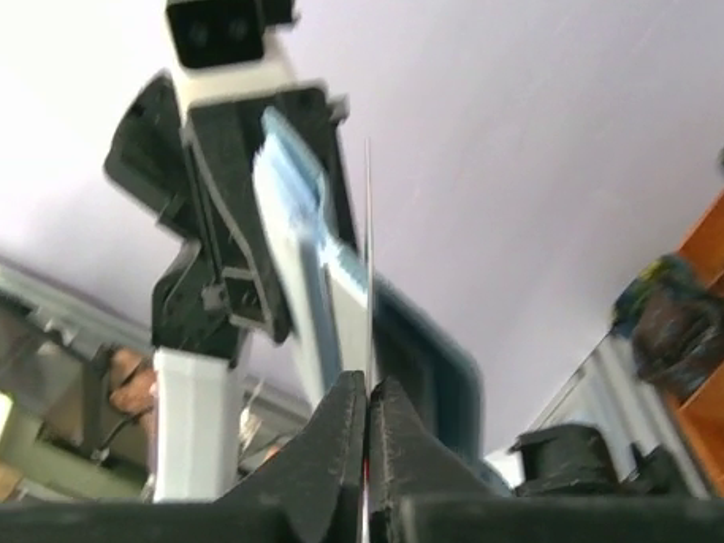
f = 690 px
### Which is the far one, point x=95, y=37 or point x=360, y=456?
Point x=95, y=37.

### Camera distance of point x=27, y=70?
72.0 centimetres.

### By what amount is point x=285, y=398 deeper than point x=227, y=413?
38.8 centimetres.

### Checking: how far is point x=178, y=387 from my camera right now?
45.4 centimetres.

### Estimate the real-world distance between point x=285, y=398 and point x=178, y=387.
41.5 centimetres.

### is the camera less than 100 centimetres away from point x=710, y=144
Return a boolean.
True

